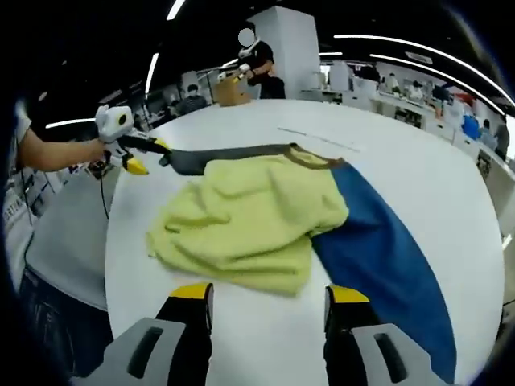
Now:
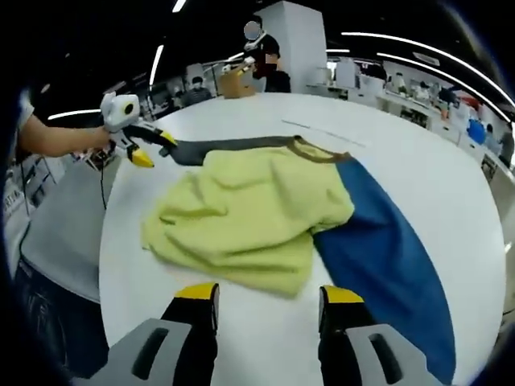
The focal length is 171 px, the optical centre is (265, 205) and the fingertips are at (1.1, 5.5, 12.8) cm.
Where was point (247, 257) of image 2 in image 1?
[250, 261]
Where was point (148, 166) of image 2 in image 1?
[143, 173]
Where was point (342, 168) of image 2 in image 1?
[337, 174]
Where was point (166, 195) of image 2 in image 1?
[169, 205]
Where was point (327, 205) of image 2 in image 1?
[323, 210]
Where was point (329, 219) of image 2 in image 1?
[325, 222]
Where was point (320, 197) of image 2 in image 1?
[316, 202]
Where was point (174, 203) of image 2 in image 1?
[177, 213]
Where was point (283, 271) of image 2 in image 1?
[284, 272]
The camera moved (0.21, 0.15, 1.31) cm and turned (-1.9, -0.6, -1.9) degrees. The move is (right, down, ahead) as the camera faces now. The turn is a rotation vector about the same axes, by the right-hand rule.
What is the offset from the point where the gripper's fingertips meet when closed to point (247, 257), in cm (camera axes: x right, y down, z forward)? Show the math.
Same point in image 1: (250, 261)
Lens distortion: small
With the camera's turn undone = (250, 261) rotated by (1.9, 0.6, 1.9) degrees = (250, 254)
Shift in x = 250 - 247 = 3 px, too small to triangulate
Depth by eye ≈ 16.0 cm
Right of the camera ≈ -1.8 cm
Down from the camera ≈ 5.0 cm
From the fingertips = (right, down, depth) - fingertips = (-1.8, 5.0, 16.0) - (1.1, 5.5, 12.8) = (-2.9, -0.5, 3.2) cm
Would the fingertips close on that exact spot? no
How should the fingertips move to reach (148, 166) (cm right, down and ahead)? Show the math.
Same point in image 1: (143, 173)
Lens distortion: too large to triangulate
Depth by eye ≈ 22.0 cm
Right of the camera ≈ -18.7 cm
Down from the camera ≈ -6.4 cm
From the fingertips = (right, down, depth) - fingertips = (-18.7, -6.4, 22.0) - (1.1, 5.5, 12.8) = (-19.8, -11.9, 9.2) cm
Would the fingertips close on that exact spot? no
